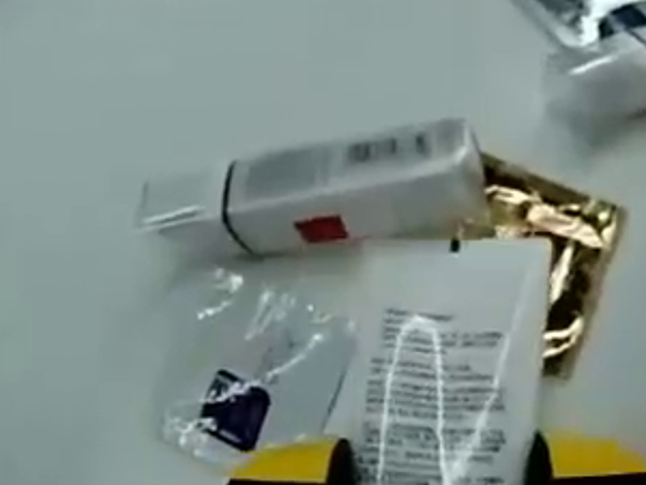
closer one? the white tube @ [434, 458] / the gold sachet @ [567, 256]
Use a full sentence.
Between the white tube @ [434, 458] and the gold sachet @ [567, 256], the one that comes first in depth is the white tube.
How far would I have to move to get from the white tube @ [434, 458] to point [498, 473] in a straight line (cm)? Use a full sentence.
A straight line from the white tube @ [434, 458] to point [498, 473] would be 1.6 centimetres long.
Compute the depth of point [376, 226] in camera coordinates. Measure in cm. Use a full sentence.
The camera sees point [376, 226] at a depth of 14.3 centimetres.
Point [462, 404] — depth (cm)? Use a full sentence.
From the look of it, point [462, 404] is 10.3 centimetres from the camera.
Depth estimate for point [602, 241], please. Measure in cm. Use a full sentence.
Point [602, 241] sits 13.0 centimetres from the camera.
